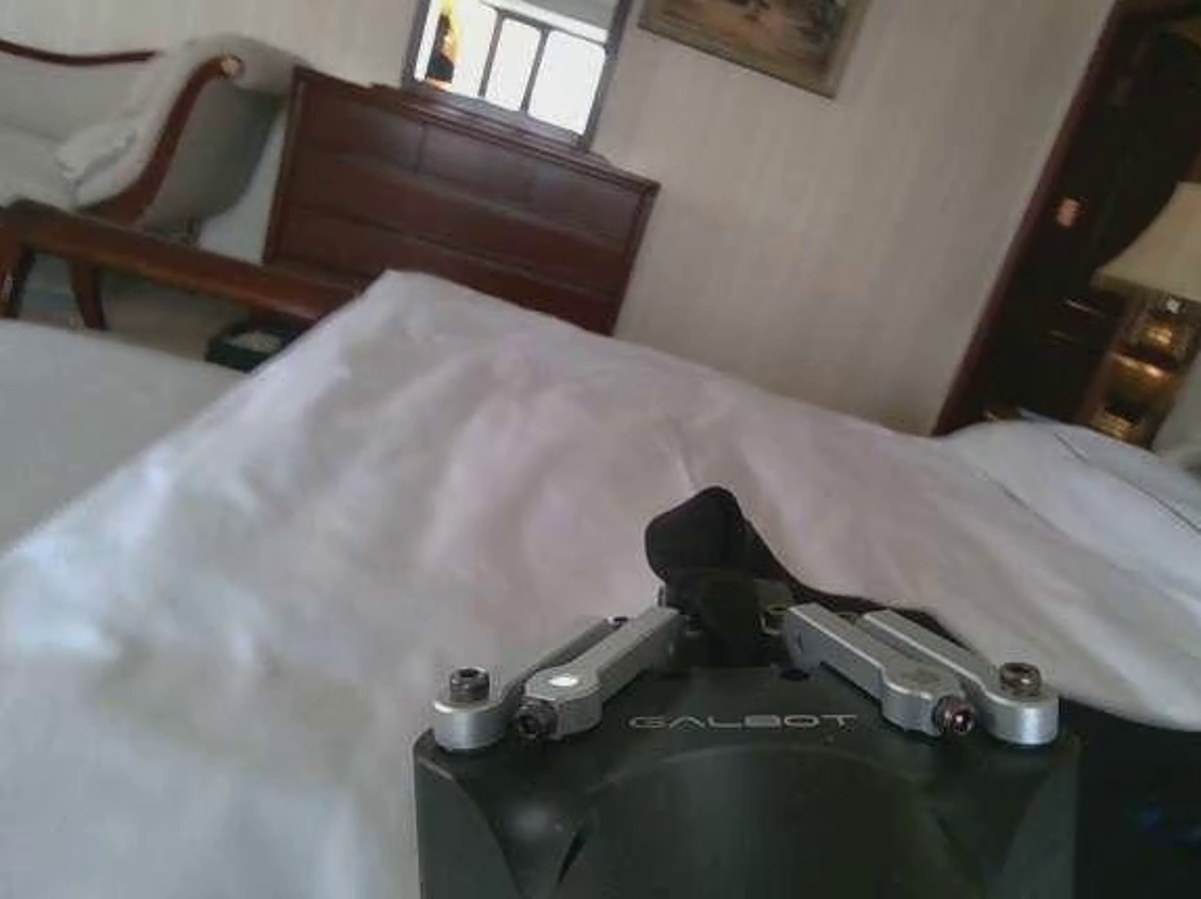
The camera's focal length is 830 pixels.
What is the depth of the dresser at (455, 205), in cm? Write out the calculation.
True span: about 112.7 cm
Edge pixels: (283, 166), (636, 246)
Apparent span = sqrt((636 - 283)^2 + (246 - 166)^2) = 362 px
Depth = focal length * true span / apparent span = 830 * 112.7 / 362 = 258.4 cm
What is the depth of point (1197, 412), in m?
2.367
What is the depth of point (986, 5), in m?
3.181
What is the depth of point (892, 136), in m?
3.276
